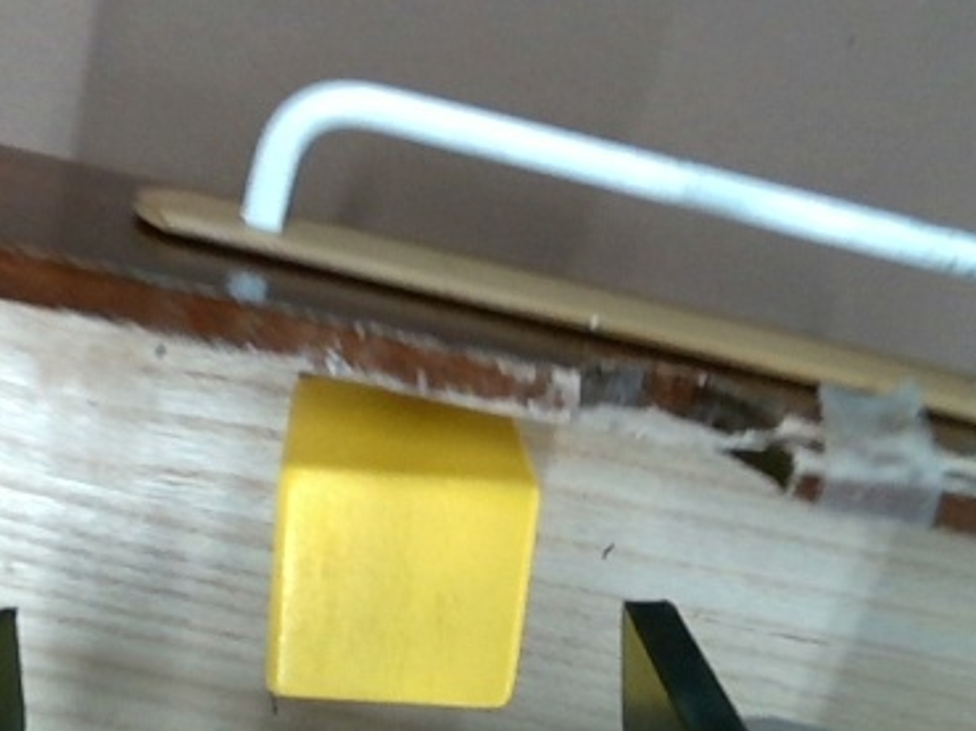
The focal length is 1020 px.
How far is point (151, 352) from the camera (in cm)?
23.0
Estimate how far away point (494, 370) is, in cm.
16.1
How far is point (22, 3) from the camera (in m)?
0.32
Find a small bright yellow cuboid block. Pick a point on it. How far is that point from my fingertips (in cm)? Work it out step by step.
Where the fingertips would meet: at (321, 624), depth ≈ 16.4 cm
Small bright yellow cuboid block: at (410, 497), depth ≈ 18.5 cm
Forward = object depth - fingertip depth = 18.5 - 16.4 = 2.1 cm
Right of the fingertips ≈ 1.5 cm
Down from the fingertips ≈ -1.5 cm
Straight-line distance = sqrt(forward^2 + right^2 + down^2) = sqrt(2.1^2 + 1.5^2 + (-1.5)^2) = 3.0 cm
